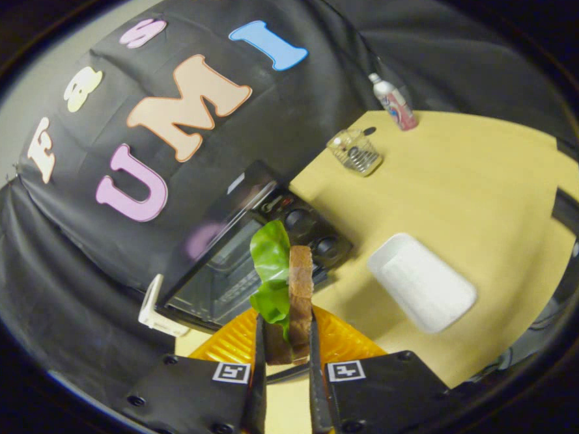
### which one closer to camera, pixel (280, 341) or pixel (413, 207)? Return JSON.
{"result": "pixel (280, 341)"}

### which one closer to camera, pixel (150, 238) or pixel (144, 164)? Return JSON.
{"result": "pixel (144, 164)"}

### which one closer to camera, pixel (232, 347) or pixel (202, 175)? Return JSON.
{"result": "pixel (232, 347)"}

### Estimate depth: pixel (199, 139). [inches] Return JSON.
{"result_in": 25.2}

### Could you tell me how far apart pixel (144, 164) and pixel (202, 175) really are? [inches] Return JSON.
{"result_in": 9.3}

